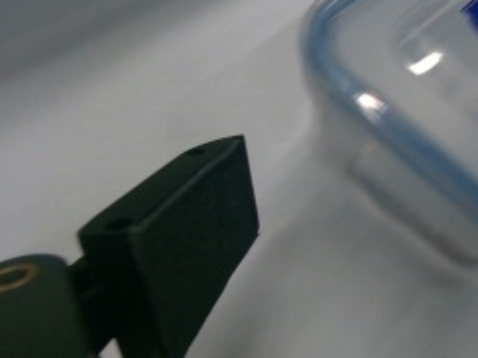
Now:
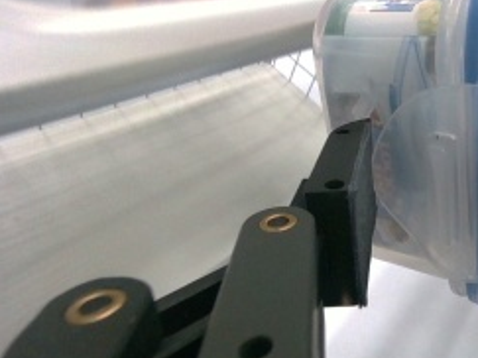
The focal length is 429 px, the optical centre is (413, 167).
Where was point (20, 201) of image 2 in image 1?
out of view
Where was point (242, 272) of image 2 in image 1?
on the gripper
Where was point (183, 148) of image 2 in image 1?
out of view
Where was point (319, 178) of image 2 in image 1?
on the gripper
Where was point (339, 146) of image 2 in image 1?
on the gripper
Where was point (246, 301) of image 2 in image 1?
on the gripper
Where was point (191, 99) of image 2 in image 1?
out of view
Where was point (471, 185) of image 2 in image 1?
moved
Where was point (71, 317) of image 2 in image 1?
on the gripper
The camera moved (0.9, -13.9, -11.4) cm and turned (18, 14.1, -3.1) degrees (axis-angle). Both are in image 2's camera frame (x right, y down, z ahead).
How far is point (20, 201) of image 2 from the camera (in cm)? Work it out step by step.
Same point in image 1: out of view, so can't triangulate
Depth ≈ 25.4 cm
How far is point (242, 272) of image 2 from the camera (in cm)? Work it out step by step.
Same point in image 1: it moves with the camera, so can't triangulate
Depth ≈ 6.2 cm
